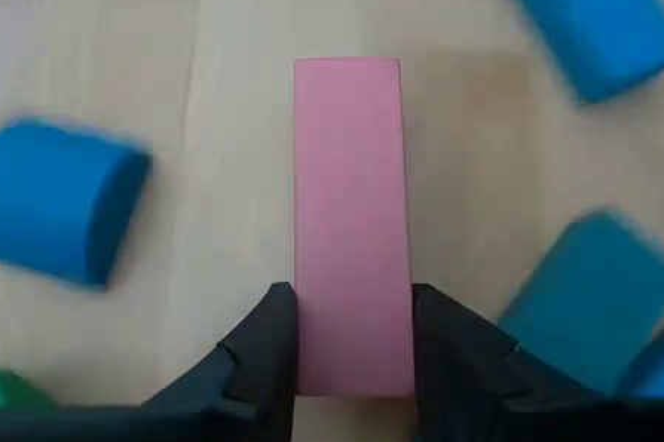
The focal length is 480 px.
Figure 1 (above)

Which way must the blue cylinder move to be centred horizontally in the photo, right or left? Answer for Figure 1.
Right
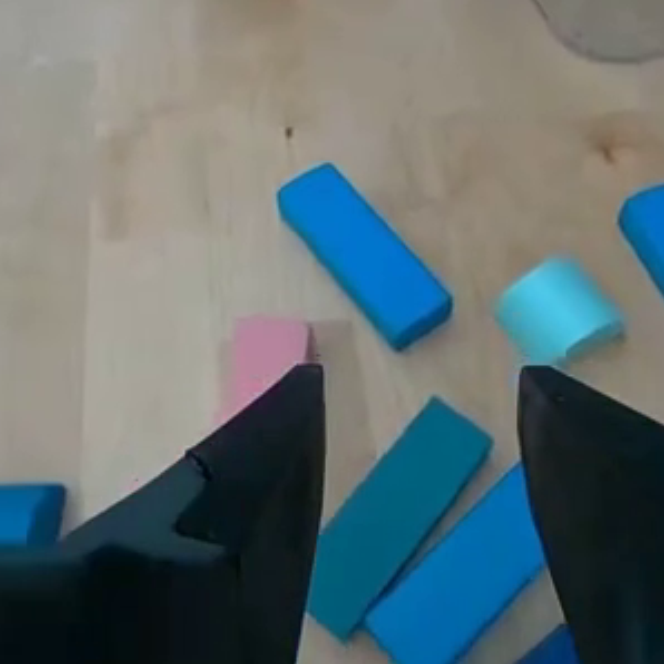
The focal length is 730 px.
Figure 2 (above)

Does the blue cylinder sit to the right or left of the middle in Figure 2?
Right
